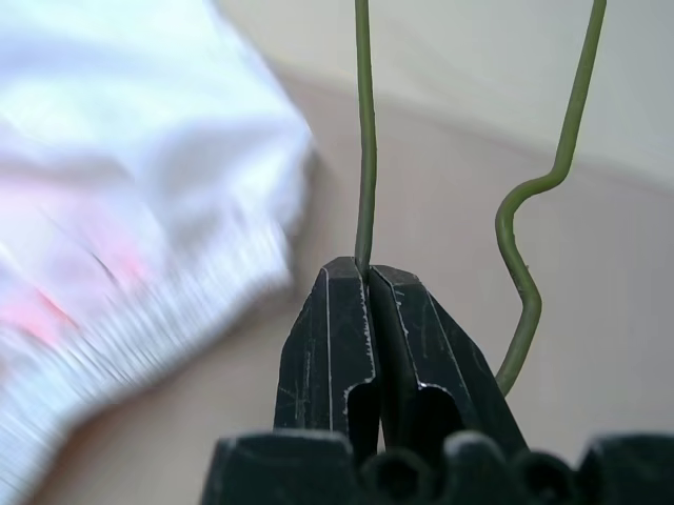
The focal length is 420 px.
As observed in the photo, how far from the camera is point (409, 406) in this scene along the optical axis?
0.061m

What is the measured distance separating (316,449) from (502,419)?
0.027 metres

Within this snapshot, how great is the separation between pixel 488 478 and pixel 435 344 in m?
0.020

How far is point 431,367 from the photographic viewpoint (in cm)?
6.1

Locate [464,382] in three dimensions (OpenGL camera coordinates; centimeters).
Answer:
(1.9, -1.9, -6.0)

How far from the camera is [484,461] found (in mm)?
52

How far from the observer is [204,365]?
0.526 feet

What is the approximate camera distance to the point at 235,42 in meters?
0.272

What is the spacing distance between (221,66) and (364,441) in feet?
0.816

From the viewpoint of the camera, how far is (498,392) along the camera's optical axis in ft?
0.198

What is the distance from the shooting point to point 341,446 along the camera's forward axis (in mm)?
50

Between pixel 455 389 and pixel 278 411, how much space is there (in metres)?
0.025

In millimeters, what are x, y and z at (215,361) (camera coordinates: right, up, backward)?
(-46, -43, -162)

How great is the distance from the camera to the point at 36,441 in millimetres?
129

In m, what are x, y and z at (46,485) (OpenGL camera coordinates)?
(-0.093, -0.076, -0.134)

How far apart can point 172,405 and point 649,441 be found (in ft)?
0.475

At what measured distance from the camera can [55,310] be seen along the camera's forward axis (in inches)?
6.05
